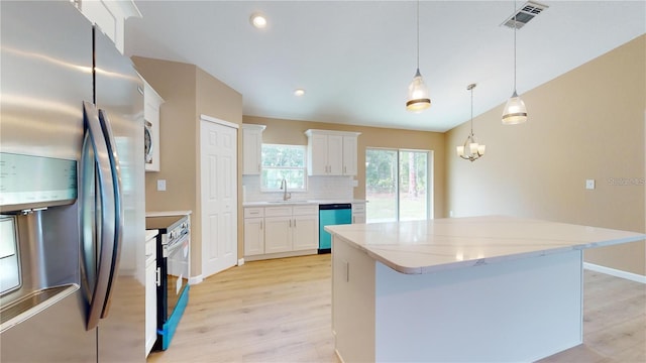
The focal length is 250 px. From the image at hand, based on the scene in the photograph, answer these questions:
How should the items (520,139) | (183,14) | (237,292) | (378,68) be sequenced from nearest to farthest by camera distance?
(183,14)
(237,292)
(378,68)
(520,139)

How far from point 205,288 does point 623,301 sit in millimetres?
4410

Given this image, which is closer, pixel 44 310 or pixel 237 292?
pixel 44 310

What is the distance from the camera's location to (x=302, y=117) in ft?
15.5

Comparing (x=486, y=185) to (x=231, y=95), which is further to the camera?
(x=486, y=185)

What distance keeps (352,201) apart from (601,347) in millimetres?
3190

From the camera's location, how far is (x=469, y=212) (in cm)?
541

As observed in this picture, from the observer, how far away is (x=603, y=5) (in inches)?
101

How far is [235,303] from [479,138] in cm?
524

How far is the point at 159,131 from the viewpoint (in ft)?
9.60

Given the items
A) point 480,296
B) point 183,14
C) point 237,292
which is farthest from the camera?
point 237,292

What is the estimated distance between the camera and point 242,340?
1.98 m

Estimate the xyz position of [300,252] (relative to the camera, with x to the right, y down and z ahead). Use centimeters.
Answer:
(-38, 118, 419)

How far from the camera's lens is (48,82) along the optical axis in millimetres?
660

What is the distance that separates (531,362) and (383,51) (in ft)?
10.3

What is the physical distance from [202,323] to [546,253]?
2518mm

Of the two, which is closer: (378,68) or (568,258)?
(568,258)

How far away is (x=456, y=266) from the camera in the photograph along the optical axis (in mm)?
1113

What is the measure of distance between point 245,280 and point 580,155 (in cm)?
488

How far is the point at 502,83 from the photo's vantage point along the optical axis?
393 centimetres

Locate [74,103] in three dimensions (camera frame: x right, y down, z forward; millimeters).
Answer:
(-734, -231, 749)

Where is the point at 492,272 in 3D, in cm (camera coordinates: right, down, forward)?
(106, 57, 159)

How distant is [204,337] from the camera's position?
2.01m
